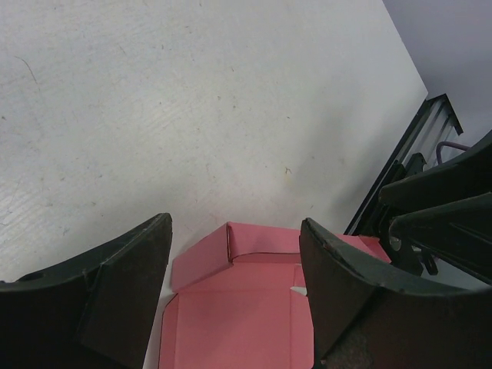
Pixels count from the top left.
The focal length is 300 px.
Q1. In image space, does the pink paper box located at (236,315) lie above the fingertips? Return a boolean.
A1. false

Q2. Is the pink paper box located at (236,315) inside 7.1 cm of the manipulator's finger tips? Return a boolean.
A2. false

